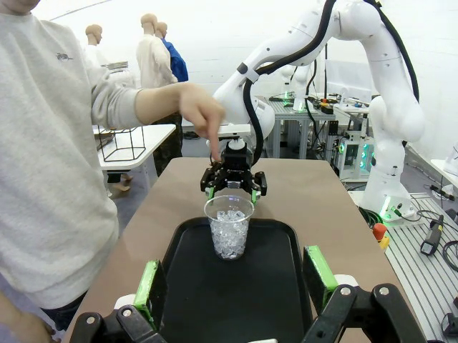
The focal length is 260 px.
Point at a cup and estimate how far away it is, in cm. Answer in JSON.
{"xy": [229, 227], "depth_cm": 44.9}
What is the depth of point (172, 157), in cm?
253.0
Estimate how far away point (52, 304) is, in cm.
37.7
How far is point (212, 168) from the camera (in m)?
0.610
